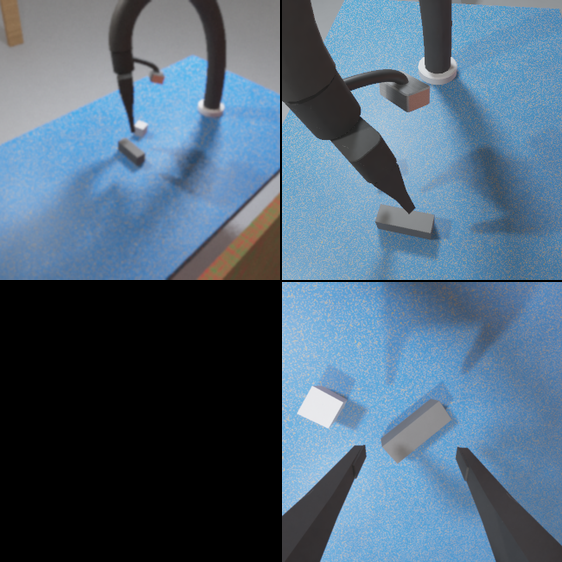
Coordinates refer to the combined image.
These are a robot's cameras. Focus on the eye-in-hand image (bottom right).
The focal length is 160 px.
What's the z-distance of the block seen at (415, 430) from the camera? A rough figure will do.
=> Estimated at 8 inches.
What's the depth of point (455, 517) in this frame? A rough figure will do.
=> I'd estimate 11 inches.
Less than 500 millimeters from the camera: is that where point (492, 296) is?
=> yes
